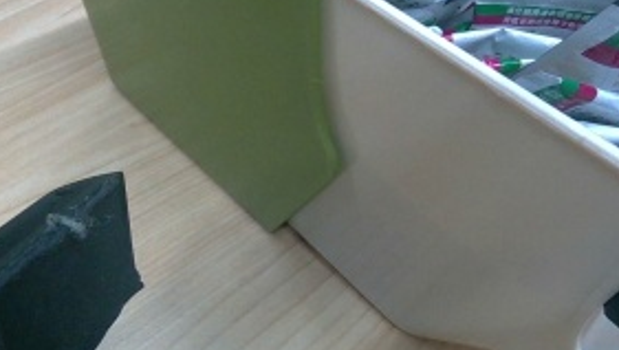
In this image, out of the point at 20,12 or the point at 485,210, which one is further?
the point at 20,12

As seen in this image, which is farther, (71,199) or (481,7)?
(481,7)

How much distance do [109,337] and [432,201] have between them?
0.408 feet

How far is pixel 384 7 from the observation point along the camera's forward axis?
82 mm

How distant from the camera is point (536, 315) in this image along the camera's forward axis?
95mm

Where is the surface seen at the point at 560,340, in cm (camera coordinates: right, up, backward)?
(5.0, -3.3, -9.4)

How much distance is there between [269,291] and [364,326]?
0.036 meters

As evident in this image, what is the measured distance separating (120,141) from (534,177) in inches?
7.37

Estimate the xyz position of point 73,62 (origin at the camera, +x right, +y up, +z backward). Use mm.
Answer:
(-122, 58, -249)

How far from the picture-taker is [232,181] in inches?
7.41

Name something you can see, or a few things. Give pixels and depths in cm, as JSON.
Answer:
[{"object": "white side wall", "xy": [465, 188], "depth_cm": 8.9}, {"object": "sleeve", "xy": [199, 47], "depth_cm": 14.7}]

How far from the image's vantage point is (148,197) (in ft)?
0.655

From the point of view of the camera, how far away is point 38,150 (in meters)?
0.212

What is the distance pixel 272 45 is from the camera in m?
0.118

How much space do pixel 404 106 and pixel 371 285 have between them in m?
0.087

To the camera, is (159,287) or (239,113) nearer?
(239,113)

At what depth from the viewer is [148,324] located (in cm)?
16.7

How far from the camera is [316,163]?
0.439 ft
